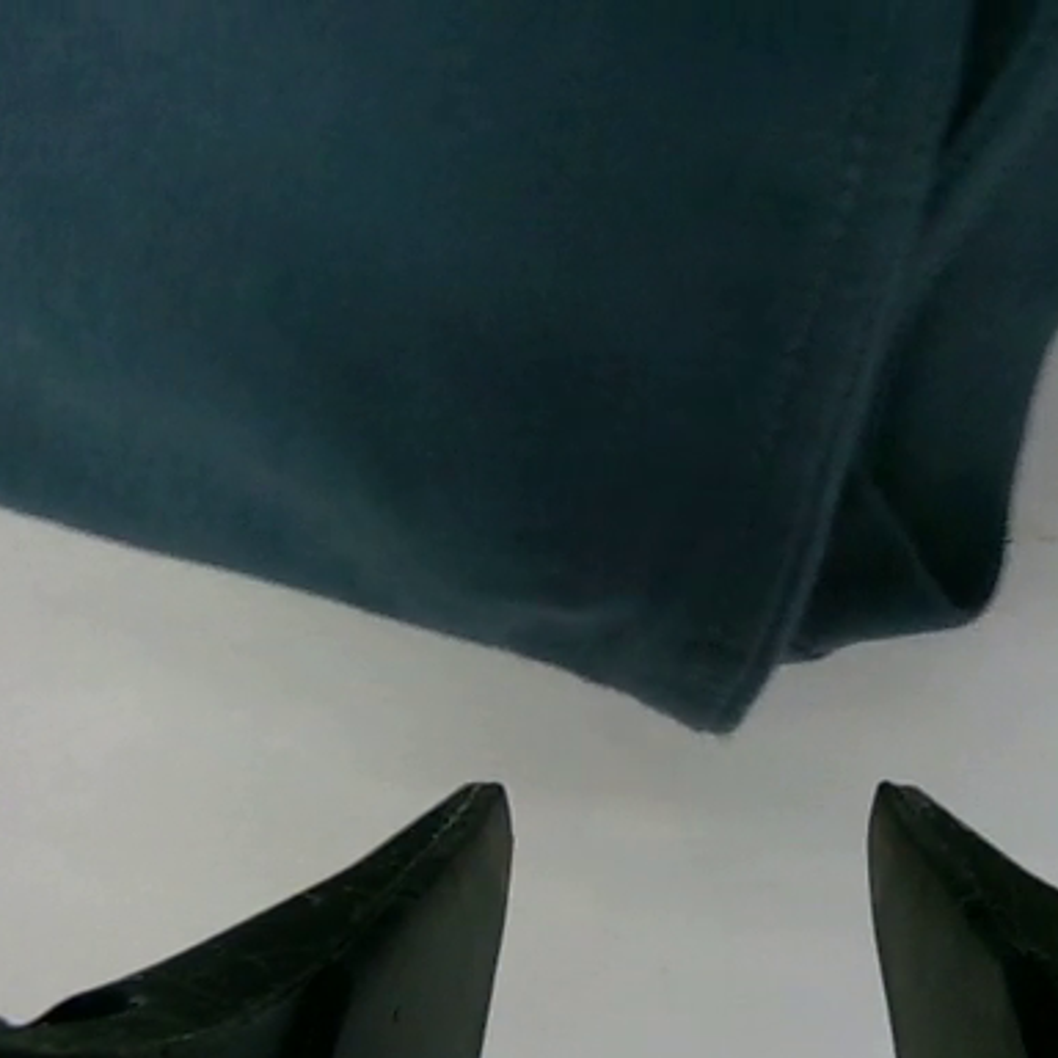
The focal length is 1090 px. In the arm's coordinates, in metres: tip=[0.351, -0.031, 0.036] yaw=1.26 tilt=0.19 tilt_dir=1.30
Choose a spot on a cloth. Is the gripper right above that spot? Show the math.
Cloth: pixel (596, 337)
Spot straight below the gripper: (667, 738)
Gap right in the picture ≈ -0.004 m
Gap up in the picture ≈ 0.061 m
Picture right, in the arm's axes = (cos(yaw), sin(yaw)) = (cos(1.26), sin(1.26)) = (0.306, 0.952)
Picture up, in the arm's axes = (-sin(yaw), cos(yaw)) = (-0.952, 0.306)
Move = gap right · picture right + gap up · picture up = -0.004 · (0.306, 0.952) + 0.061 · (-0.952, 0.306) = (-0.059, 0.015) m
Target = tip + move = (0.351, -0.031) + (-0.059, 0.015) = (0.292, -0.016) m
Distance to move = √((-0.059)² + 0.015²) = 0.061 m
Lined up (within 0.02 m)? 0.061 ≥ 0.02, so no
